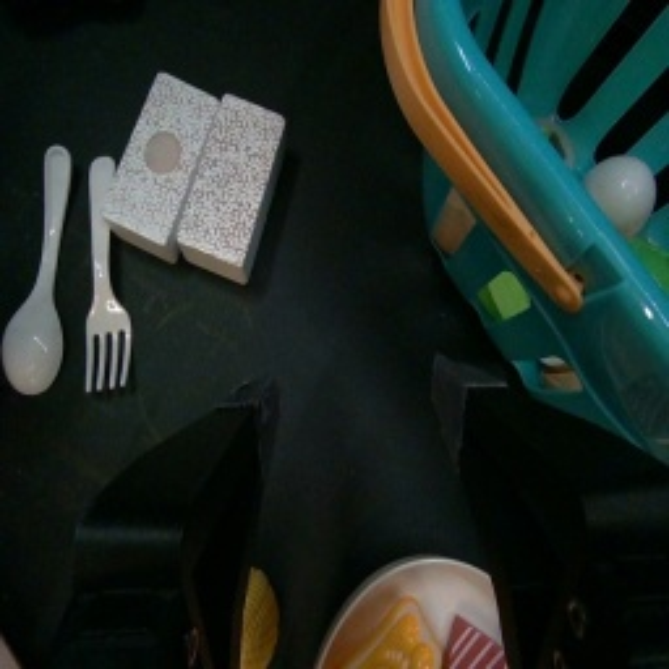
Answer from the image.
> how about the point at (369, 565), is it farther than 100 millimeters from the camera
Yep
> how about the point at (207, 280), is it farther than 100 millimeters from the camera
Yep
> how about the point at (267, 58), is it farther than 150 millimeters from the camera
Yep
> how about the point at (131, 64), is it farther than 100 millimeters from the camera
Yep
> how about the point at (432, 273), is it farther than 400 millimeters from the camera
Nope
